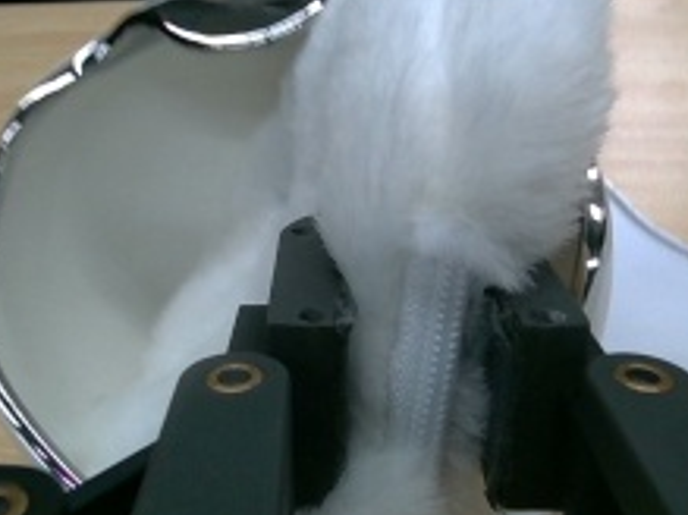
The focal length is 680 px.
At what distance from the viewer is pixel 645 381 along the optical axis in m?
0.07

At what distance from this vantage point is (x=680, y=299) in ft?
0.66

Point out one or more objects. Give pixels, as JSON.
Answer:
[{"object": "fluffy white pouch", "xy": [460, 92]}]

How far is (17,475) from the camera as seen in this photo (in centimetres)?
6.4

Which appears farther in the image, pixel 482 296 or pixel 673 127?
pixel 673 127

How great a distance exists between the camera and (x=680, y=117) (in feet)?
0.89

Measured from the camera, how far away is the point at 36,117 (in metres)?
0.15

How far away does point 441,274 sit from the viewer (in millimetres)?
80

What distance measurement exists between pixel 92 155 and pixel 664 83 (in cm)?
24.1

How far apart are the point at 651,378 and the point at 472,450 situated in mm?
23

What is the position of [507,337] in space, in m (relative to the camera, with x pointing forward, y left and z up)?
(0.079, -0.019, -0.009)

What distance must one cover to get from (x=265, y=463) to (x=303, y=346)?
2.0 cm

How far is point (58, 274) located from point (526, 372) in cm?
11.0

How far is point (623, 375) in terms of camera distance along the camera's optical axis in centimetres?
7.5

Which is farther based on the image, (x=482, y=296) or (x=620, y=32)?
(x=620, y=32)

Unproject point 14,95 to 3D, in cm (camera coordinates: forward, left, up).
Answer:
(35.3, 17.3, 8.5)

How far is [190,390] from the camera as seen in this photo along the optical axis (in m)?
0.07

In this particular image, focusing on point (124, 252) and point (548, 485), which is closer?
point (548, 485)
